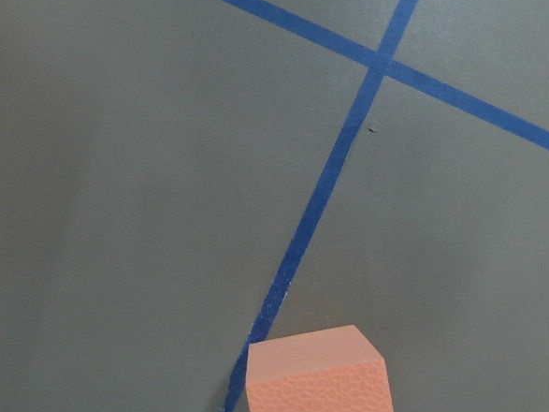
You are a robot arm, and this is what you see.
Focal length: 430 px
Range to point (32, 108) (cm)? 24.6 centimeters.
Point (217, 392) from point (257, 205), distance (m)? 0.108 meters.
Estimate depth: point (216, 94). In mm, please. 248 millimeters.
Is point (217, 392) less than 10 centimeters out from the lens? No.
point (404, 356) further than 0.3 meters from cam No.
